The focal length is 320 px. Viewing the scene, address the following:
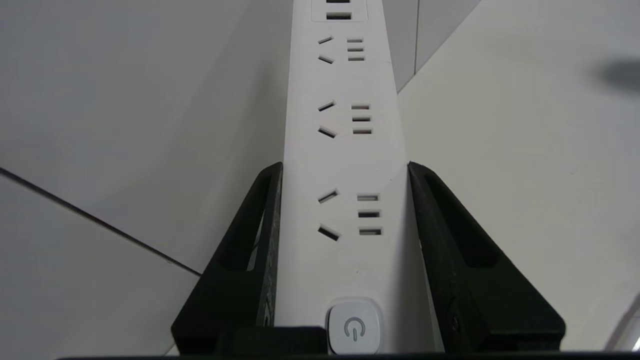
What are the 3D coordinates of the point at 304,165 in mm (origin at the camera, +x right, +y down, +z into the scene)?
(-5, -5, 119)

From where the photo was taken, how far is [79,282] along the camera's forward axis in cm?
21.8

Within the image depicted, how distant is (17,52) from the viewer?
0.494ft

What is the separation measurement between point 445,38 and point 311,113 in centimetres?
46.7

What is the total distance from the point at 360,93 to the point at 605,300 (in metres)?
0.335

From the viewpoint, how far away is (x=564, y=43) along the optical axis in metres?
0.460

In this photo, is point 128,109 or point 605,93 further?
point 605,93

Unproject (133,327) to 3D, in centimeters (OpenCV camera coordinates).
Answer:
(-16.1, 13.1, 28.1)

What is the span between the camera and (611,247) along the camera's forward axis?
0.320m

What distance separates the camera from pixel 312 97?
13.4cm

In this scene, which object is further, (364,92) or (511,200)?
(511,200)

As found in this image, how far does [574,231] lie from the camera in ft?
1.097

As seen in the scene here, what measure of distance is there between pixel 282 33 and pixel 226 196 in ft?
0.481

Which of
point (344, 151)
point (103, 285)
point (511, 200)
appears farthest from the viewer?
point (511, 200)

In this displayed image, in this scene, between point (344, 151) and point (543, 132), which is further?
point (543, 132)

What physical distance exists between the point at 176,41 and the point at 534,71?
467mm

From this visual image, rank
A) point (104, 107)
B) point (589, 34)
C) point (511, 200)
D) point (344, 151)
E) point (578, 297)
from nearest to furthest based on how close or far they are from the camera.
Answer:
point (344, 151) < point (104, 107) < point (578, 297) < point (511, 200) < point (589, 34)

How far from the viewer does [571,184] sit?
35.8 cm

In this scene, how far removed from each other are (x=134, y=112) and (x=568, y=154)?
1.469 ft

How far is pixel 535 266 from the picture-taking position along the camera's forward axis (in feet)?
1.068

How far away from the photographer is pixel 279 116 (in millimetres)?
293

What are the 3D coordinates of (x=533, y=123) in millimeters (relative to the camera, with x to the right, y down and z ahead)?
(276, -69, 408)

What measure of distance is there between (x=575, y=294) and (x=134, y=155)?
39.9 centimetres
